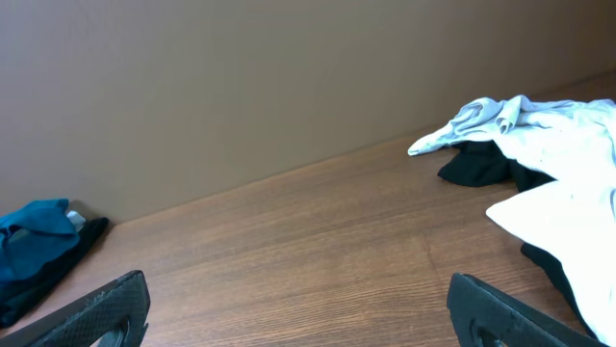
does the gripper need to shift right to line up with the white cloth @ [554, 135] Yes
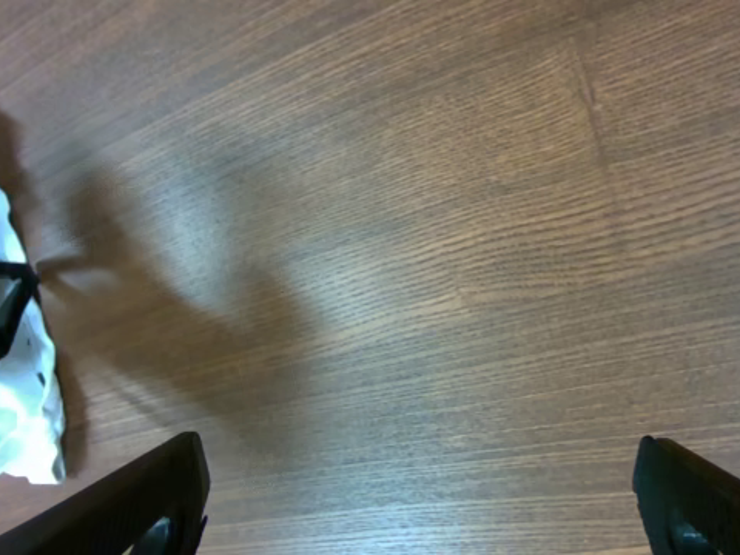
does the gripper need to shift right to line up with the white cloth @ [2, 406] No
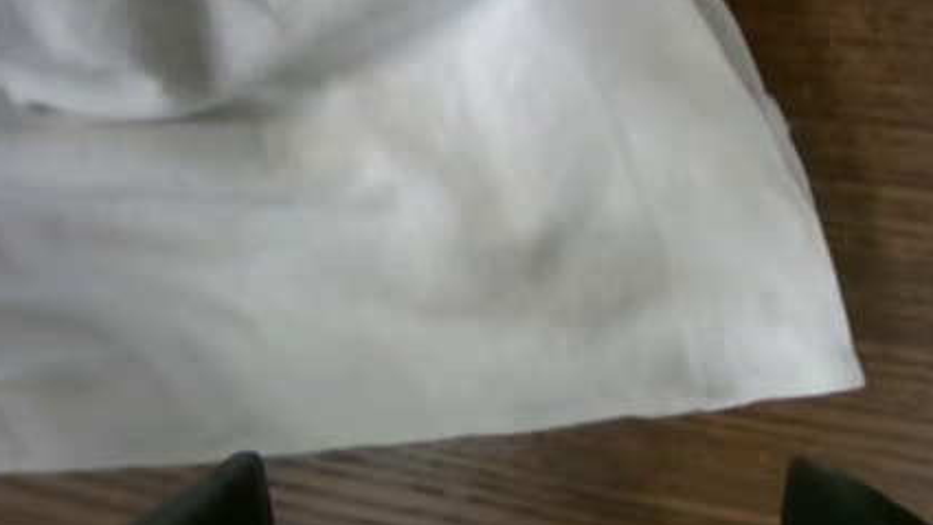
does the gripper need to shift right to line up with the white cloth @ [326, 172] No
